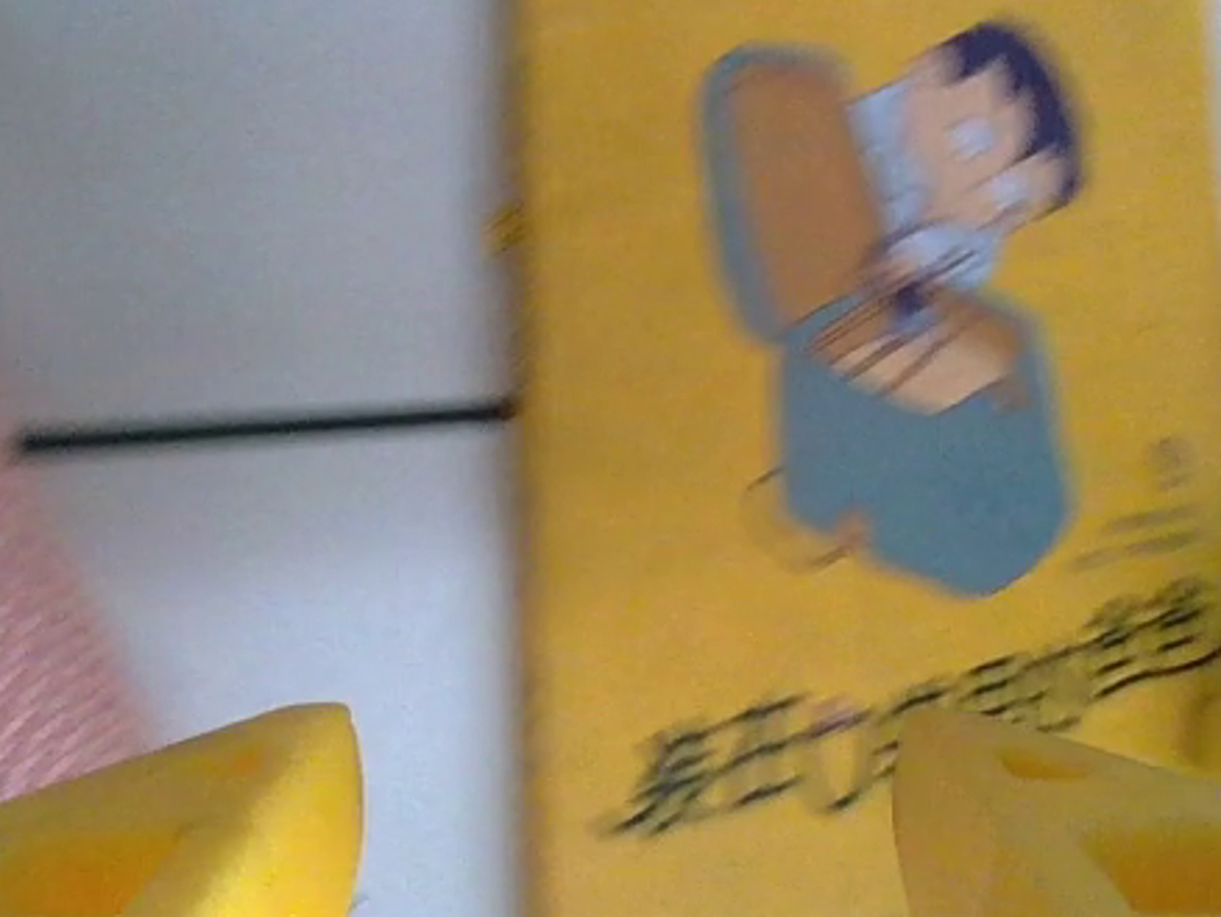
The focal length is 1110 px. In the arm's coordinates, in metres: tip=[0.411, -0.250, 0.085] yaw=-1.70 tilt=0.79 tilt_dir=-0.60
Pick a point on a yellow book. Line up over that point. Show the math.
Yellow book: pixel (882, 388)
Going straight down, the gripper lands at: (401, 698)
Gap right in the image ~ 0.086 m
Gap up in the image ~ 0.054 m
Image right, in the arm's axes = (cos(yaw), sin(yaw)) = (cos(-1.70), sin(-1.70)) = (-0.129, -0.992)
Image up, in the arm's axes = (-sin(yaw), cos(yaw)) = (0.992, -0.129)
Move = gap right * image right + gap up * image up = 0.086 * (-0.129, -0.992) + 0.054 * (0.992, -0.129) = (0.042, -0.092) m
New position = tip + move = (0.411, -0.250) + (0.042, -0.092) = (0.453, -0.342) m
Length of the move = sqrt(0.042**2 + (-0.092)**2) = 0.101 m
Lined up to begin with (within 0.02 m)? 0.101 >= 0.02, so no
